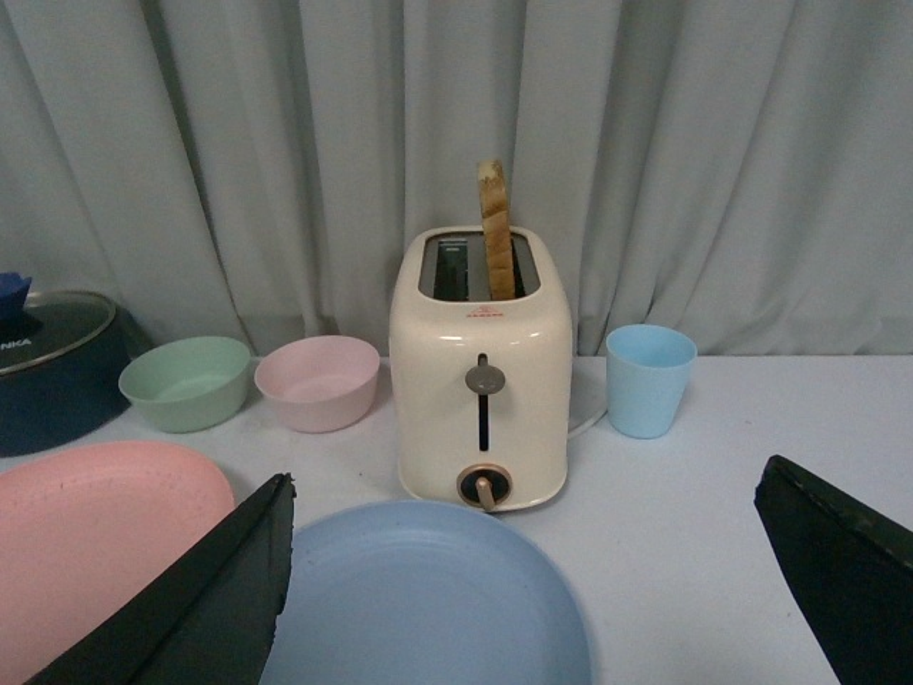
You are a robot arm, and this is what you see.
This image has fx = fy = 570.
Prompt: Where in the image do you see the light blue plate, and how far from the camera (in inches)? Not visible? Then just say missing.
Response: x=415, y=601, 14 inches

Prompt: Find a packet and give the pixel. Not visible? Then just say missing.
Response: missing

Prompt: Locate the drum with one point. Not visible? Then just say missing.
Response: missing

